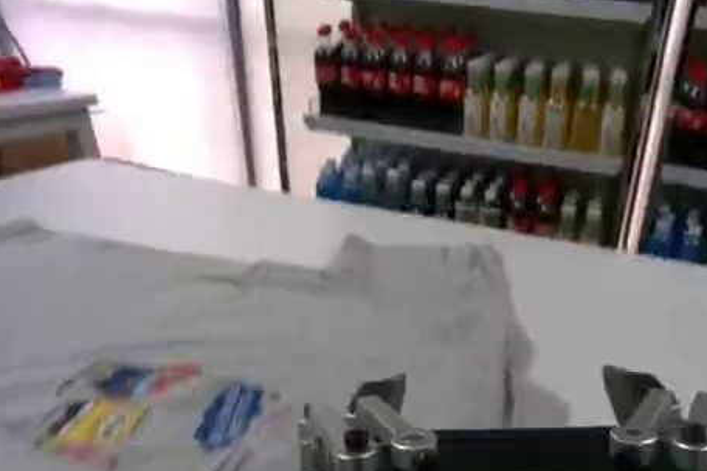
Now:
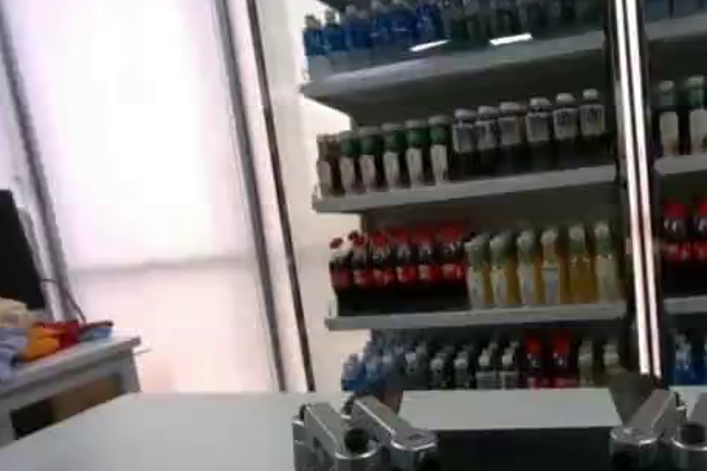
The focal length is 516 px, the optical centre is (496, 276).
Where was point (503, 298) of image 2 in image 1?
[499, 130]
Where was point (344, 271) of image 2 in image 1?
[331, 66]
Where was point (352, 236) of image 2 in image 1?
[343, 26]
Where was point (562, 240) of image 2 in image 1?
[573, 81]
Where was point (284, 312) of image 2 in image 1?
[258, 96]
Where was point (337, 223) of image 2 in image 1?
[326, 7]
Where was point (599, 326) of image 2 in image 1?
[589, 176]
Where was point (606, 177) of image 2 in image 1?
[636, 17]
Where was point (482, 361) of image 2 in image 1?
[465, 192]
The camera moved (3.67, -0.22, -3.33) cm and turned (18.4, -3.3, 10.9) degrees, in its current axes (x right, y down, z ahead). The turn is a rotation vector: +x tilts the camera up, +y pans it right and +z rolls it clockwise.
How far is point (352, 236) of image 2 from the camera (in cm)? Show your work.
In image 1: (343, 26)
Lens distortion: small
Without the rotation = (343, 26) rotated by (-18.4, 3.3, -10.9) degrees = (361, 236)
Shift in x = 361 - 352 = 9 px, too small to triangulate
Estimated depth ≈ 166.4 cm
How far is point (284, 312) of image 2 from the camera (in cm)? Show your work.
In image 1: (258, 96)
Lens distortion: small
Without the rotation = (258, 96) rotated by (-18.4, 3.3, -10.9) degrees = (290, 311)
Shift in x = 290 - 284 = 6 px, too small to triangulate
Estimated depth ≈ 233.4 cm
